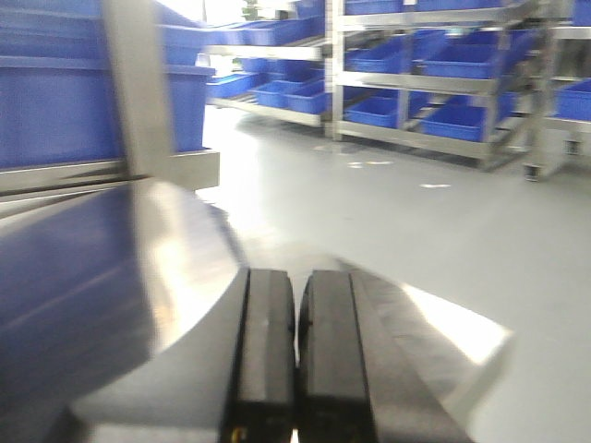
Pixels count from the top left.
[INFO] can see the blue crates: Yes
